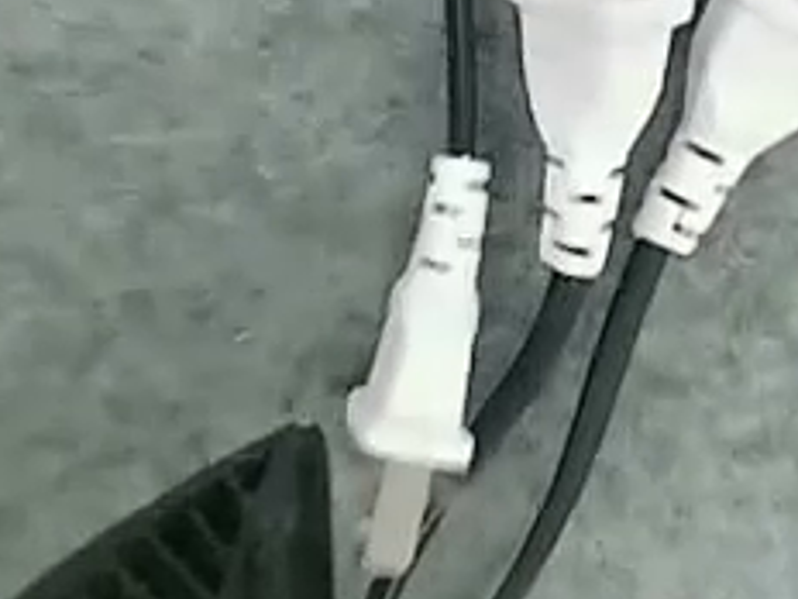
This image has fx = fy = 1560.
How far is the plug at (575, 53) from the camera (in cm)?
19.6
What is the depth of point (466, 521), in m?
0.22
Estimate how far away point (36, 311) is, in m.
0.20
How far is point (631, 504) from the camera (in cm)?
22.0
